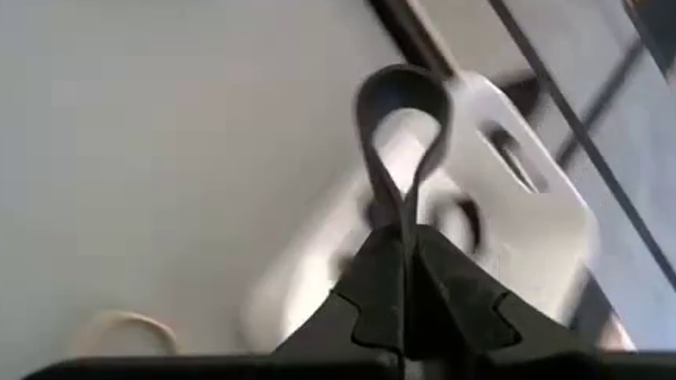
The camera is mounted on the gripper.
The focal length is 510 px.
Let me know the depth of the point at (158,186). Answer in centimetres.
27.3 centimetres
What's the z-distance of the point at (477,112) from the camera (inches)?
12.5 inches
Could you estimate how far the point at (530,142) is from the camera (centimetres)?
31.0 centimetres
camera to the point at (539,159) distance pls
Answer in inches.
12.4 inches
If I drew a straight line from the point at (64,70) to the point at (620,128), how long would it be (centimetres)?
227.0 centimetres
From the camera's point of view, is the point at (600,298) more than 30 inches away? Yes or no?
no
